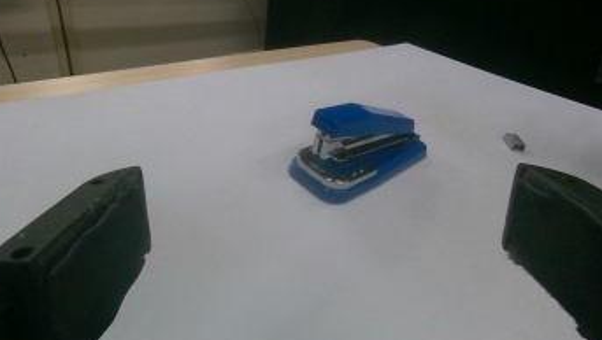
Question: How far is the surface at (371, 179) from where the picture was taken, in cm?
Answer: 30.1

Question: The surface at (371, 179) is how far from the surface at (141, 93), in cm?
Answer: 25.5

Question: the depth at the surface at (90, 265), in cm?
Answer: 6.7

Question: Give me the range from the camera to the surface at (581, 195). Measure in cm.
Answer: 7.6

